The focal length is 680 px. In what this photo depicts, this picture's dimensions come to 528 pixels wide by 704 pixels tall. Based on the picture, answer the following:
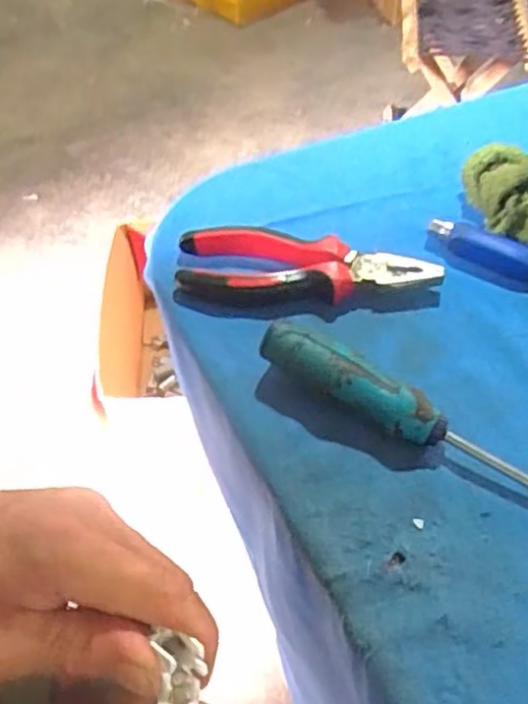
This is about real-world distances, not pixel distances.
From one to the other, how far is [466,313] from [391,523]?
0.16 metres

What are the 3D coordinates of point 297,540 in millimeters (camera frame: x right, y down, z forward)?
(18, 95, 330)

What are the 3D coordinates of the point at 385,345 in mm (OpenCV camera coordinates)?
(76, -1, 408)

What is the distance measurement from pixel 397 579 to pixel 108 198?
130.8 centimetres

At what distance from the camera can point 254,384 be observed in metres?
0.39

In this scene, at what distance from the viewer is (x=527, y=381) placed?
38.7 centimetres

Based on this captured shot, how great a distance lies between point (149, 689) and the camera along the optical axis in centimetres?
24.4

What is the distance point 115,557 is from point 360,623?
0.386 ft

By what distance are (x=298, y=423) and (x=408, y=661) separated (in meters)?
0.14

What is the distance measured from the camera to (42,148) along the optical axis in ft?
5.68

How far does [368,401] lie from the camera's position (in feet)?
1.16

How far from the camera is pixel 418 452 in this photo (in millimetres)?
350

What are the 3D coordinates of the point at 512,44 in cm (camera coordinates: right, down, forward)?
(48.3, -57.6, 132.1)

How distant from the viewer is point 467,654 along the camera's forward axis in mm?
286

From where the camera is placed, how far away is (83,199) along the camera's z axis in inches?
59.79

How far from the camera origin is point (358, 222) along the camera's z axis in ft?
1.56

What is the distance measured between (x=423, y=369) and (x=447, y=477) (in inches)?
3.00
